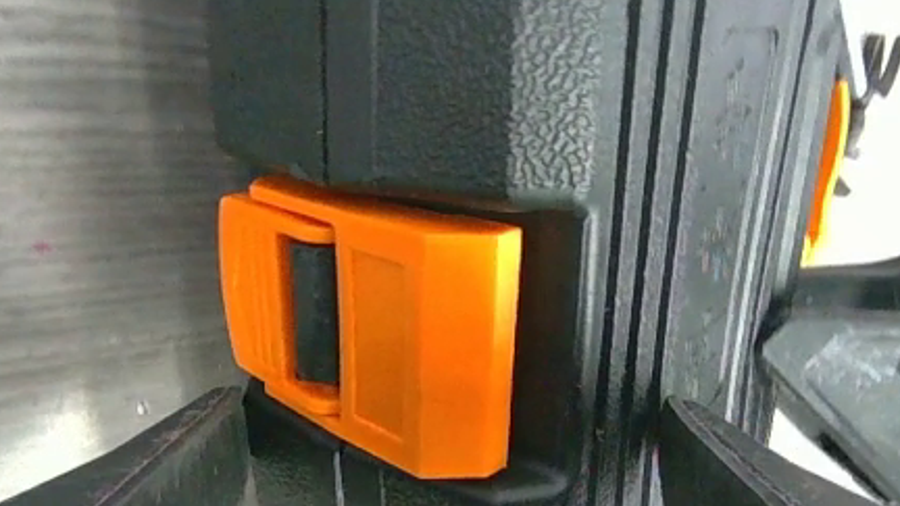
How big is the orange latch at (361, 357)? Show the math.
Real size ~ 3.9 cm
Edges: (356, 444), (372, 199)
Size in pixels = sqrt((372 - 356)**2 + (444 - 199)**2) = 246 px
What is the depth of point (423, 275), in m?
0.114
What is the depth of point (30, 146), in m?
0.134
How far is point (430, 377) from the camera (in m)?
0.119
